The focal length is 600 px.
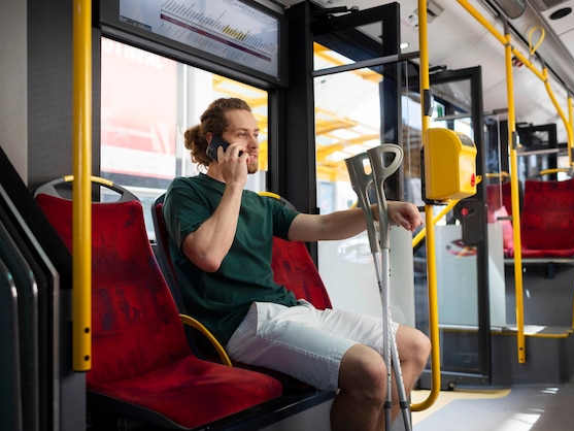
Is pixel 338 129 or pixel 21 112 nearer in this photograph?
pixel 21 112

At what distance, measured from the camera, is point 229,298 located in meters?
2.15

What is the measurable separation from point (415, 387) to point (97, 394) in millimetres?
3001

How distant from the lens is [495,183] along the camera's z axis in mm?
4691

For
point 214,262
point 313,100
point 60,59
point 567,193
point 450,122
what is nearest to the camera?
point 214,262

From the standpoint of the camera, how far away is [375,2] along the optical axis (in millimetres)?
3966

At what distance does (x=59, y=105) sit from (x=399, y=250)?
1991 mm

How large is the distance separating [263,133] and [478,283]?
1835mm

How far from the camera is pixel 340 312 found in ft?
7.78

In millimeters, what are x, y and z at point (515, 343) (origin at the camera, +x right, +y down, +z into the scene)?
(1606, 901, 4277)

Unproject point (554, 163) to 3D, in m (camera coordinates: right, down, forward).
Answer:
(3.79, -0.74, 8.64)

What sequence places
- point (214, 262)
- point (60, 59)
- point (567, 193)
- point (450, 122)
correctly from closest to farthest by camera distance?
1. point (214, 262)
2. point (60, 59)
3. point (450, 122)
4. point (567, 193)

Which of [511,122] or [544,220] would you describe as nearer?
[511,122]

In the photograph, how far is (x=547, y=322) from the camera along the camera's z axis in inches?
196

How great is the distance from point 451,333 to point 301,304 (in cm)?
235

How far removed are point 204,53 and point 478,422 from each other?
2498 mm

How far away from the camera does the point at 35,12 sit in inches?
89.1

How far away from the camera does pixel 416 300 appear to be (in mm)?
4327

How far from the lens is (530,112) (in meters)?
7.33

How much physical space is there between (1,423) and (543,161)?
9.48m

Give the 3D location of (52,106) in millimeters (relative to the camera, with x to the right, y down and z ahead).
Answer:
(-895, -414, 2279)

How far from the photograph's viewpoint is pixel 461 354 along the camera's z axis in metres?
4.31
